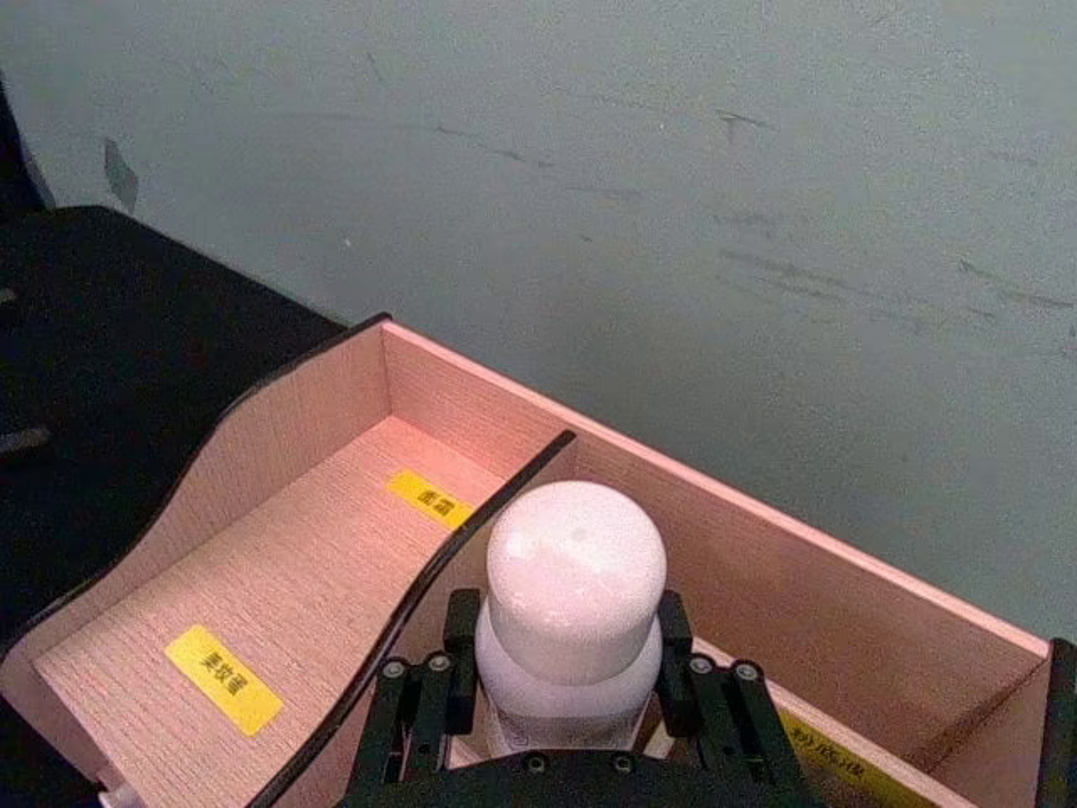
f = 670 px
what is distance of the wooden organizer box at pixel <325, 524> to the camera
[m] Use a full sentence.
The camera is separated from the wooden organizer box at pixel <325, 524> by 0.279 m.
